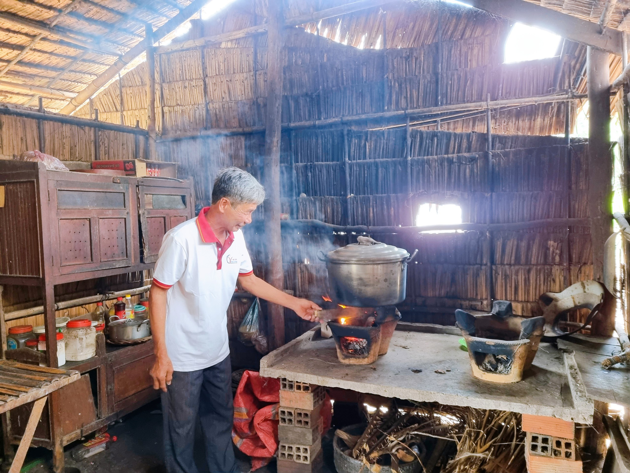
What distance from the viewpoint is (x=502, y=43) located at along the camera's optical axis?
4.71 metres

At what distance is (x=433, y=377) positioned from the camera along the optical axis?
125 inches

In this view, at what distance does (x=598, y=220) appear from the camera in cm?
402

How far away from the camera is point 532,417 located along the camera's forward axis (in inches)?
106

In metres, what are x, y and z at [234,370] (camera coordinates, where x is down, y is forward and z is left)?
(1.85, 5.75, 1.10)

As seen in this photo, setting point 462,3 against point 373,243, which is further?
point 462,3

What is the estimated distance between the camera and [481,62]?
190 inches

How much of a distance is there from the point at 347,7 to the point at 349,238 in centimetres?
287

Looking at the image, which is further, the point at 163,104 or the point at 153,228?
the point at 163,104

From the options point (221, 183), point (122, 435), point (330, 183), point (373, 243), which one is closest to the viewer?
point (221, 183)

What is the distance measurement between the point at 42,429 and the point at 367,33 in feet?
18.2

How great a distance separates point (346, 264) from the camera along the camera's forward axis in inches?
141

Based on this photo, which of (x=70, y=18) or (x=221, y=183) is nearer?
(x=221, y=183)

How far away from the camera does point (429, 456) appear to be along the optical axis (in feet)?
11.8

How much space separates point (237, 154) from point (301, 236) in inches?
60.4

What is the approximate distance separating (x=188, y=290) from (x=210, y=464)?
5.15ft

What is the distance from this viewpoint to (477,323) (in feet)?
12.0

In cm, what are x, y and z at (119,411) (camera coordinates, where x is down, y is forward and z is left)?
(184, 439, 206)

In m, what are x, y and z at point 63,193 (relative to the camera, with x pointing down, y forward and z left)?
(-0.40, 3.85, 2.31)

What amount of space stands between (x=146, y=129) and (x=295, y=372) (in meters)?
4.73

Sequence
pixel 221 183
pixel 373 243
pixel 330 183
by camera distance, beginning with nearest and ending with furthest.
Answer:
pixel 221 183 < pixel 373 243 < pixel 330 183

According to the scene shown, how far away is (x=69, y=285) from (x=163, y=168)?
1.99m

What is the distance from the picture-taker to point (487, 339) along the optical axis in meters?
3.04
